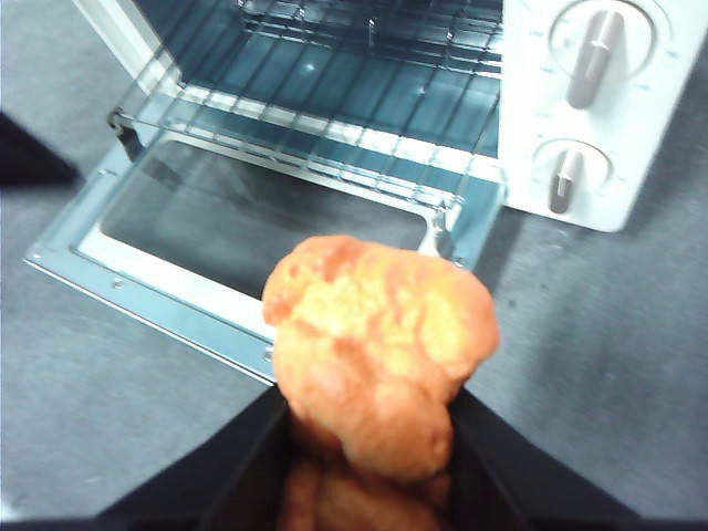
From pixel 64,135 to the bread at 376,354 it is 48.5 centimeters.
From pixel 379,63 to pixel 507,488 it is 37.3 centimeters.
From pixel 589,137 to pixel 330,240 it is 17.4 centimeters.
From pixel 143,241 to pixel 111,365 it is 9.8 centimeters.
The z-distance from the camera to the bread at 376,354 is 9.2 centimeters.
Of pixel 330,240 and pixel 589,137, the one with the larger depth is pixel 589,137.
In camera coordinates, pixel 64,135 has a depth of 46.5 centimeters.
